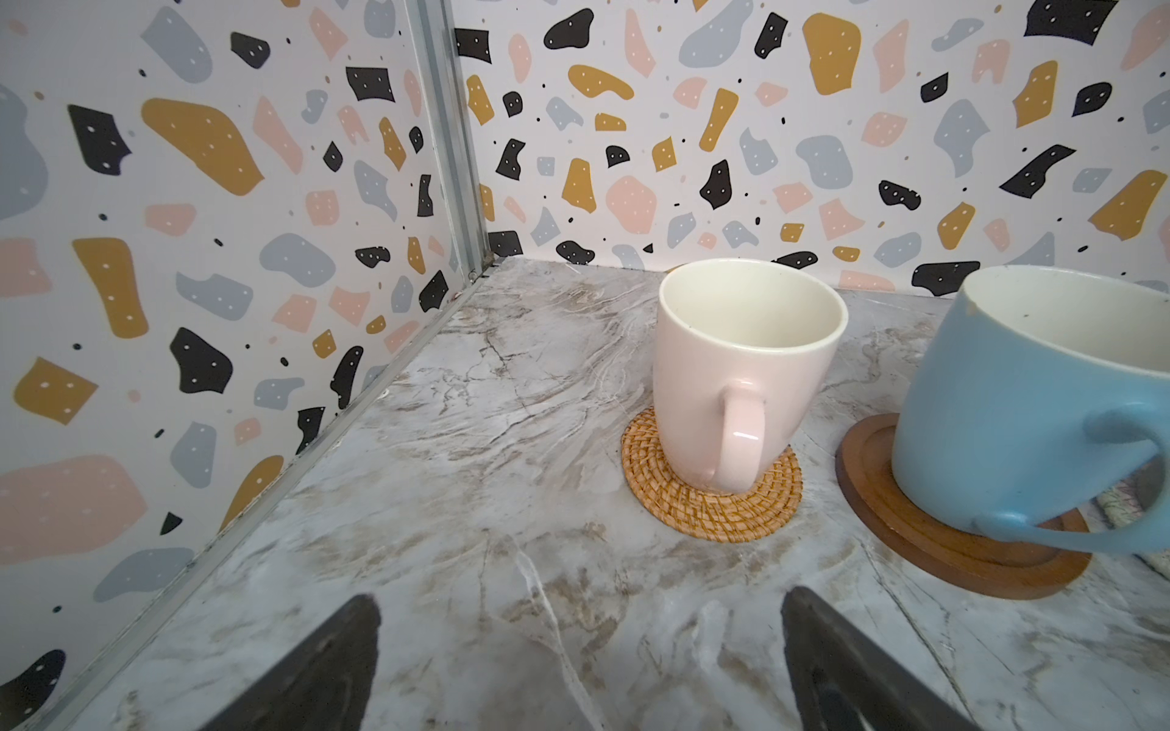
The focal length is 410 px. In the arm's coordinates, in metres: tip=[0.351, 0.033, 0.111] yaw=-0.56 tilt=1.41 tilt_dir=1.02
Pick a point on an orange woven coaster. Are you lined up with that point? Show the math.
Orange woven coaster: at (715, 507)
Going straight down, the gripper lands: below the picture
Error right in the picture ≈ 0.076 m
Error up in the picture ≈ 0.102 m
Picture right, in the arm's axes = (cos(yaw), sin(yaw)) = (cos(-0.56), sin(-0.56)) = (0.847, -0.531)
Picture up, in the arm's axes = (-sin(yaw), cos(yaw)) = (0.531, 0.847)
Move = error right × picture right + error up × picture up = 0.076 × (0.847, -0.531) + 0.102 × (0.531, 0.847) = (0.119, 0.046) m
New position = tip + move = (0.351, 0.033) + (0.119, 0.046) = (0.470, 0.079) m
Distance to move = √(0.119² + 0.046²) = 0.128 m
Lined up (within 0.02 m)? 0.128 ≥ 0.02, so no
